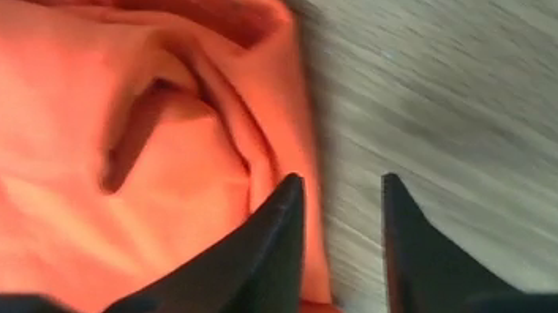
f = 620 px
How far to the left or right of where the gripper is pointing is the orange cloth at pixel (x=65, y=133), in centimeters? Left: 6.2 centimeters.
